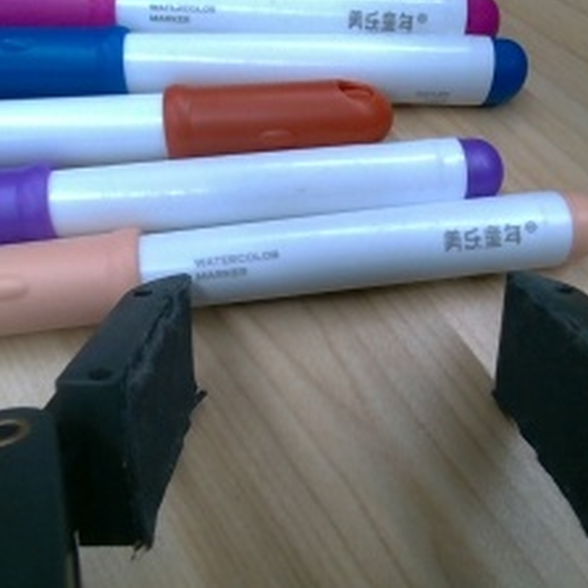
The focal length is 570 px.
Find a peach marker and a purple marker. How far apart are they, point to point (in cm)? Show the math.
Peach marker: pixel (229, 266), depth ≈ 10.7 cm
Purple marker: pixel (137, 195), depth ≈ 11.1 cm
Difference in the image plane ≈ 2.3 cm
Depth difference = 11.1 - 10.7 = 0.4 cm
Total distance = sqrt(difference in the image plane^2 + depth difference^2) = sqrt(2.3^2 + 0.4^2) = 2.3 cm
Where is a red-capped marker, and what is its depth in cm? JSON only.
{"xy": [69, 124], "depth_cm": 11.8}
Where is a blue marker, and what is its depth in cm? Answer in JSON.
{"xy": [216, 64], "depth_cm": 12.6}
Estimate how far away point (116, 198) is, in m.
0.111
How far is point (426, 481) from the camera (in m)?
0.102
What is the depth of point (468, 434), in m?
0.105
